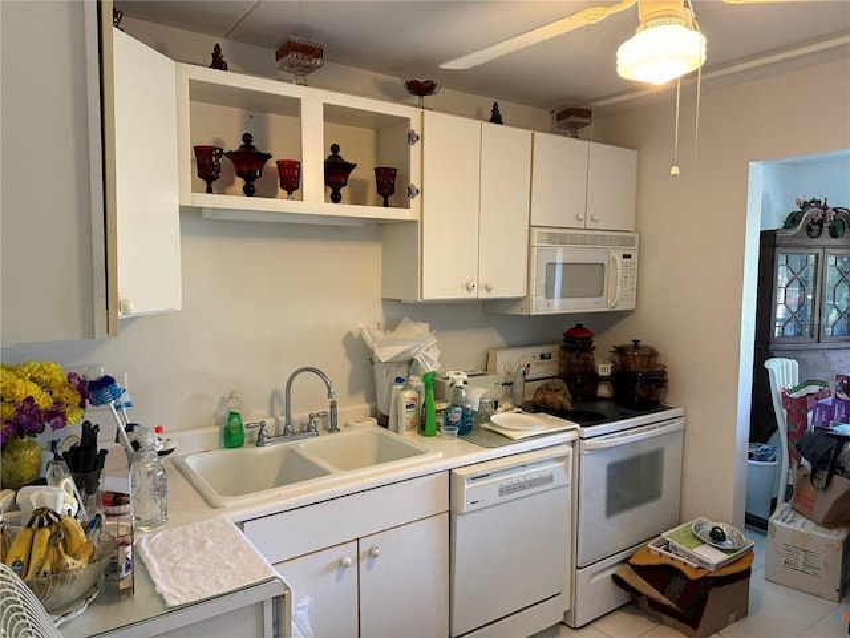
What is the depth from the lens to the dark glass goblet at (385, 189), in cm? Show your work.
Opposite edges: (385, 166), (385, 207)
True span across the view ≈ 16.5 cm
Apparent span = 207 - 166 = 41 px
Focal length ≈ 570 px
Distance = focal length × true span / apparent span = 570 × 16.5 / 41 = 229.4 cm
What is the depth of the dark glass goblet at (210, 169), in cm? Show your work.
Opposite edges: (205, 144), (213, 193)
True span across the view ≈ 16.6 cm
Apparent span = √((213 - 205)² + (193 - 144)²) = 50 px
Distance = focal length × true span / apparent span = 570 × 16.6 / 50 = 189.2 cm
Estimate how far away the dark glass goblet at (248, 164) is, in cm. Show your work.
Opposite edges: (246, 132), (252, 196)
True span across the view ≈ 22.7 cm
Apparent span = √((252 - 246)² + (196 - 132)²) = 64 px
Distance = focal length × true span / apparent span = 570 × 22.7 / 64 = 202.2 cm
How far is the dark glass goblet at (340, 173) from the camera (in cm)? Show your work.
Opposite edges: (333, 142), (338, 203)
True span across the view ≈ 23.4 cm
Apparent span = √((338 - 333)² + (203 - 142)²) = 61 px
Distance = focal length × true span / apparent span = 570 × 23.4 / 61 = 218.7 cm
